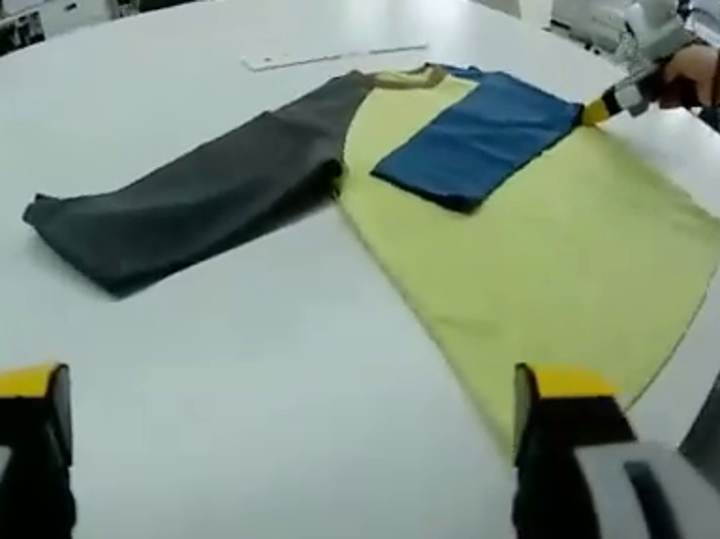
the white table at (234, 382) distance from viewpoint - 19.2 centimetres
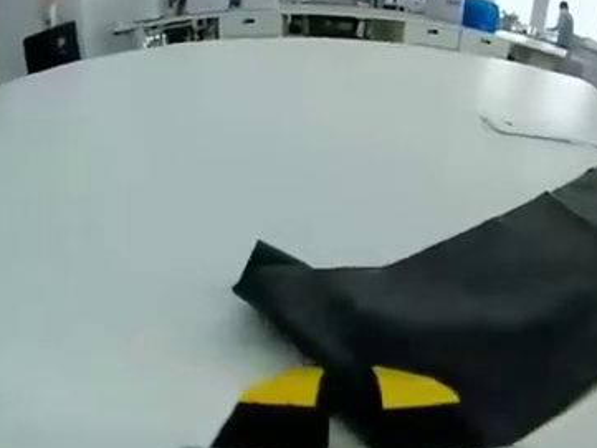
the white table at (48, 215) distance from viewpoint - 22.5 centimetres
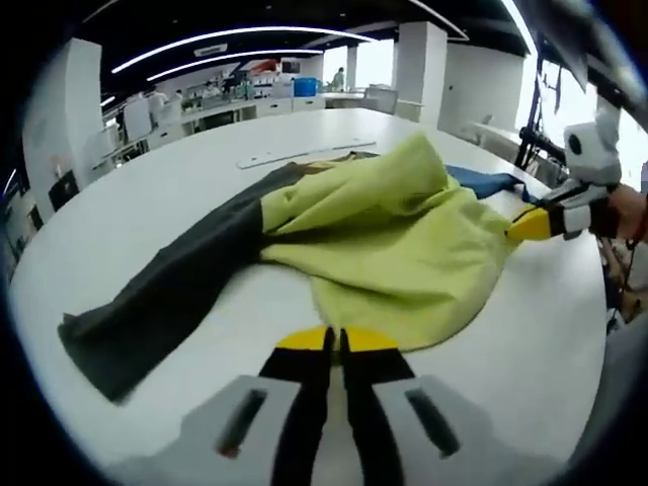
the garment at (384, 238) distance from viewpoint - 18.1 centimetres
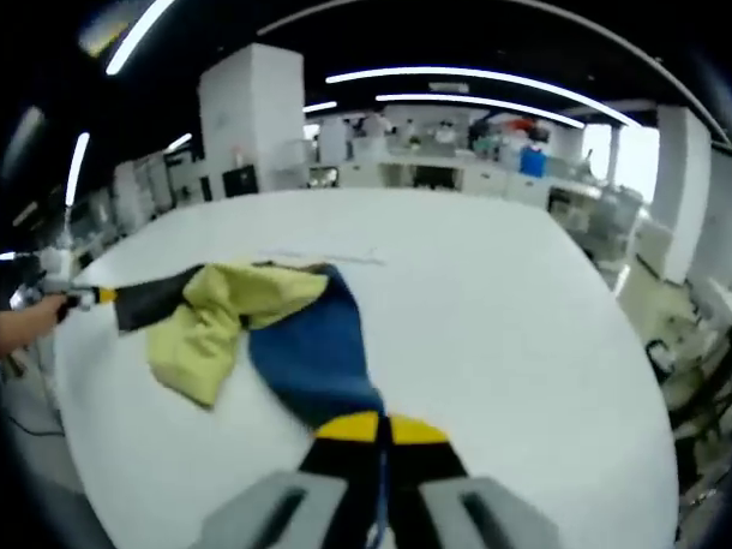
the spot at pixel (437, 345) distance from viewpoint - 25.9 centimetres
